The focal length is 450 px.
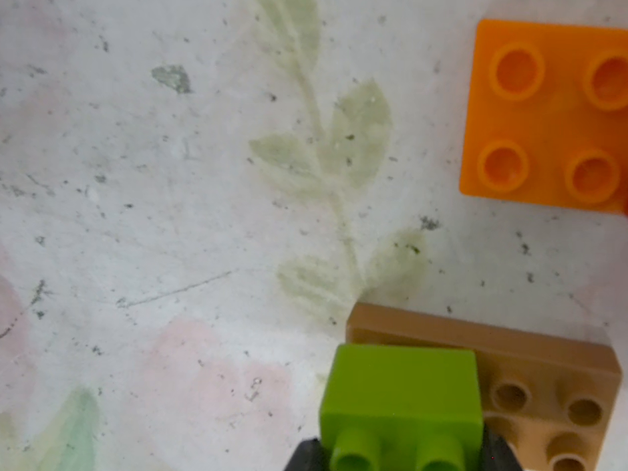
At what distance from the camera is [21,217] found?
146mm

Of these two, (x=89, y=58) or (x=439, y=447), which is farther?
(x=89, y=58)

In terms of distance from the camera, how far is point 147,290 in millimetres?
141

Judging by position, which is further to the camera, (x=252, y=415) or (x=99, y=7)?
(x=252, y=415)

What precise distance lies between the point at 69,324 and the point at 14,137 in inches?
2.15

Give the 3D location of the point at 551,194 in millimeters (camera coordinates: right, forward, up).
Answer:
(46, 80, 7)

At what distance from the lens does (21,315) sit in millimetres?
163

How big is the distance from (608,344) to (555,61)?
0.216 ft

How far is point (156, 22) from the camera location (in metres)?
0.11

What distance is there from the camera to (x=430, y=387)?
9.1cm

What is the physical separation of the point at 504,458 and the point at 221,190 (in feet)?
0.28

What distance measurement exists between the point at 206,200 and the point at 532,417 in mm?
93

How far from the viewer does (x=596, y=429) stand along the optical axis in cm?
9.3

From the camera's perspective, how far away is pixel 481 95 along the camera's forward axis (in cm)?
7.9

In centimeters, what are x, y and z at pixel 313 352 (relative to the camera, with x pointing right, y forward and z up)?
(0.1, 12.9, -3.0)

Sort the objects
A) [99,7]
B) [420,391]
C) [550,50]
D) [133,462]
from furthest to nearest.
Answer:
1. [133,462]
2. [99,7]
3. [420,391]
4. [550,50]

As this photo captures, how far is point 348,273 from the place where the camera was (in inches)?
4.54
